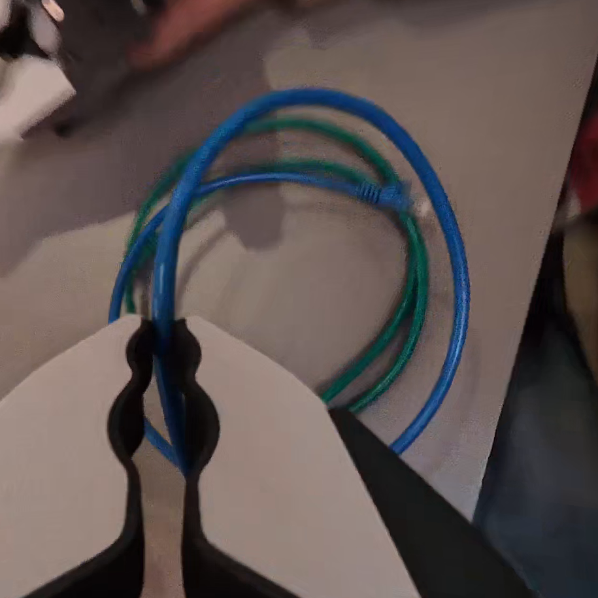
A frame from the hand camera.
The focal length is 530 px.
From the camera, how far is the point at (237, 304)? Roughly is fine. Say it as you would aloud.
thirty-three centimetres

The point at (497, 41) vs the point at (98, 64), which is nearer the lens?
the point at (98, 64)

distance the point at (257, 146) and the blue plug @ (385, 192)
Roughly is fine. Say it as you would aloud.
nine centimetres

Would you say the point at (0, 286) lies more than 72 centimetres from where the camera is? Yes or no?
no

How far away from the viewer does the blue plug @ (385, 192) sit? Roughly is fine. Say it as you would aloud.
thirty-three centimetres

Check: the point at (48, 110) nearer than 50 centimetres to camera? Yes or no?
yes

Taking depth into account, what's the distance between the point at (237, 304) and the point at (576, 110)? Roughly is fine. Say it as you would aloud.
twenty-one centimetres

